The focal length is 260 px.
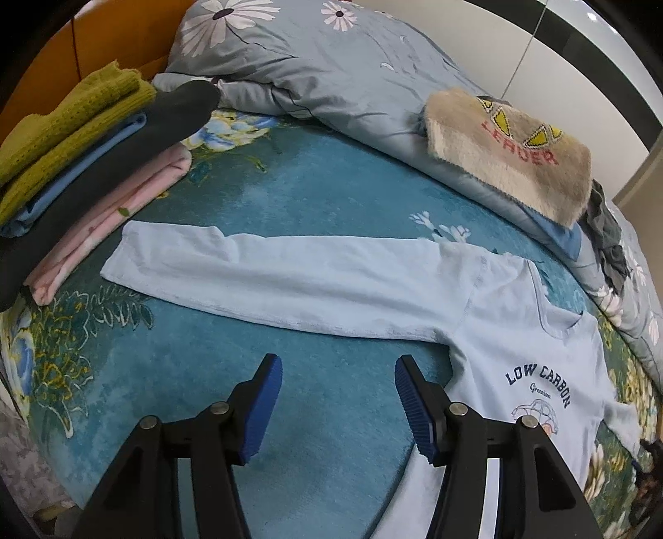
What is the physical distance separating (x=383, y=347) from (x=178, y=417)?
0.610 feet

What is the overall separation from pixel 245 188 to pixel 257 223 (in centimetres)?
6.4

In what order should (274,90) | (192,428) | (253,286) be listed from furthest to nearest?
(274,90), (253,286), (192,428)

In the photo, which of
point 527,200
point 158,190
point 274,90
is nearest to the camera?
point 158,190

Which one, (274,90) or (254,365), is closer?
(254,365)

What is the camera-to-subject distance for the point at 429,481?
6.06 inches

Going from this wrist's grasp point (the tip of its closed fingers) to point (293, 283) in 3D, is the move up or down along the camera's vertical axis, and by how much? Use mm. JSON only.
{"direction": "up", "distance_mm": 40}

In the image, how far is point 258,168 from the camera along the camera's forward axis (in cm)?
30.4

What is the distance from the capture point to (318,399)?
0.19 meters

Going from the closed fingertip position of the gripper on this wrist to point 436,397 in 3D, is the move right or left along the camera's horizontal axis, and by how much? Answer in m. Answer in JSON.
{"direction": "right", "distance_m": 0.037}

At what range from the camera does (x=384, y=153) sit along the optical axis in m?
0.36

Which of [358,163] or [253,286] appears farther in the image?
[358,163]

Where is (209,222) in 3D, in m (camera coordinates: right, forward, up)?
(-0.138, 0.252, 0.075)

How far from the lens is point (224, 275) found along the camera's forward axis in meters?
0.22

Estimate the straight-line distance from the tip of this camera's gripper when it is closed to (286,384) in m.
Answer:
0.08

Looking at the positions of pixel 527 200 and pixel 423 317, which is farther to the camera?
pixel 527 200

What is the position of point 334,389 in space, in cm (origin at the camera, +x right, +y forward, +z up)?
(0.1, 19.3, -8.1)

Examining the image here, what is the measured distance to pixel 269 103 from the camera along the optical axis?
35.2 cm

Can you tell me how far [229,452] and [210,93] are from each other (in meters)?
0.35

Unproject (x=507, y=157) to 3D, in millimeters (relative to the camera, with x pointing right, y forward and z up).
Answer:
(273, 291, 208)

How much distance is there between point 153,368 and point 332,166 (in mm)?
321

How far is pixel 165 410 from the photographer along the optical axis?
6.23 inches

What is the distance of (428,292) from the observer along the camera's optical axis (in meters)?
0.25

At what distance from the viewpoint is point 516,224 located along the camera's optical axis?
1.071 feet

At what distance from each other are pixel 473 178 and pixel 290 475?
0.42m

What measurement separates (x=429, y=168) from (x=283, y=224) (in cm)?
23.6

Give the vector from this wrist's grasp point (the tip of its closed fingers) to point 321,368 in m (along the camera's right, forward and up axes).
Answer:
(-0.010, 0.069, -0.030)
